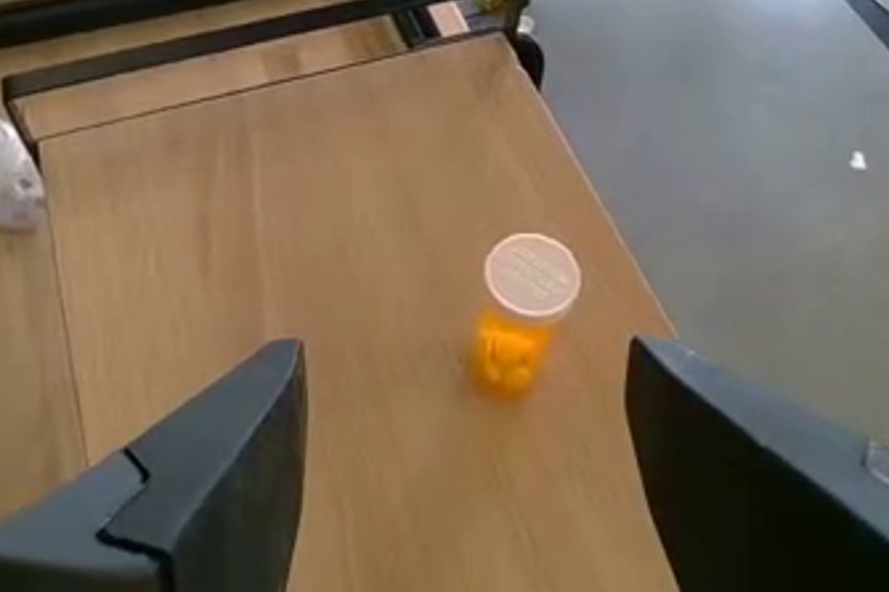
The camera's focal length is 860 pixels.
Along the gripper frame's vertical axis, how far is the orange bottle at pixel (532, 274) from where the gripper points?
4.0 centimetres down

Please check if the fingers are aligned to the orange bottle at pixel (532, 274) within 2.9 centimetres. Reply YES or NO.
NO

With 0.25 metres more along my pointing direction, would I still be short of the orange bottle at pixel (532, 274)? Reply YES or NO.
NO

